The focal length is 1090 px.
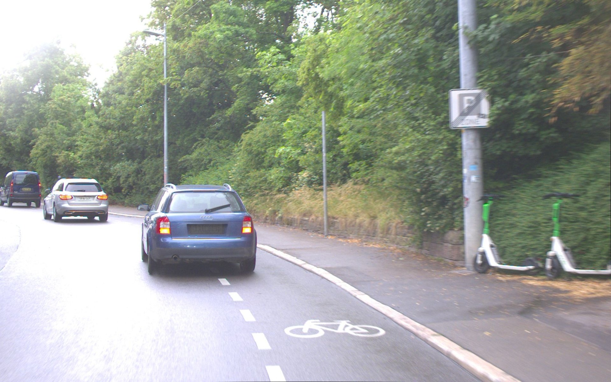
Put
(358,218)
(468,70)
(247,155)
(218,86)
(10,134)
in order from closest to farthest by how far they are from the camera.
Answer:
1. (468,70)
2. (358,218)
3. (247,155)
4. (218,86)
5. (10,134)

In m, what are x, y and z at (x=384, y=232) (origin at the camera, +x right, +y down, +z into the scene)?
(1.68, 0.93, 22.60)

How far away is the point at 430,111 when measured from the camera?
57.5 ft

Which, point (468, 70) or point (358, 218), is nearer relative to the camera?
point (468, 70)

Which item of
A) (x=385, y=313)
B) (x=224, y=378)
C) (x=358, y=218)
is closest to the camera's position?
(x=224, y=378)

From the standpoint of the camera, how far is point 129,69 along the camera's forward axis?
5773cm

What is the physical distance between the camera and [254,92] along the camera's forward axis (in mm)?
41152

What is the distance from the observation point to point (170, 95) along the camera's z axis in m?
47.3

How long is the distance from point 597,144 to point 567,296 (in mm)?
4883

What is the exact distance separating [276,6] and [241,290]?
25611 mm

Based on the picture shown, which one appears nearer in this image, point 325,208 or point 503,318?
point 503,318

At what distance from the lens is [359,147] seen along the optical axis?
25754mm

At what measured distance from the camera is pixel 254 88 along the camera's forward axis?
4061cm

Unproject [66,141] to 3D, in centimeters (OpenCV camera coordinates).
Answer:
(-1371, -262, 6311)

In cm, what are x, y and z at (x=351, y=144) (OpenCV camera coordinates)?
(117, -103, 2626)

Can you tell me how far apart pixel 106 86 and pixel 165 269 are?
49993mm

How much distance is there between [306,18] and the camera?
145 feet

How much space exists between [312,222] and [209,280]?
12906mm

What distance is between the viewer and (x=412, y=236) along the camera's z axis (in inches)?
815

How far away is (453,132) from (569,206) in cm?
304

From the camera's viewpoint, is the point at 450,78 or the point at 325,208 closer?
the point at 450,78

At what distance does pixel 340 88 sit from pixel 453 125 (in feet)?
40.8

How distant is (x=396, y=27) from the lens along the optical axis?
18.1 m
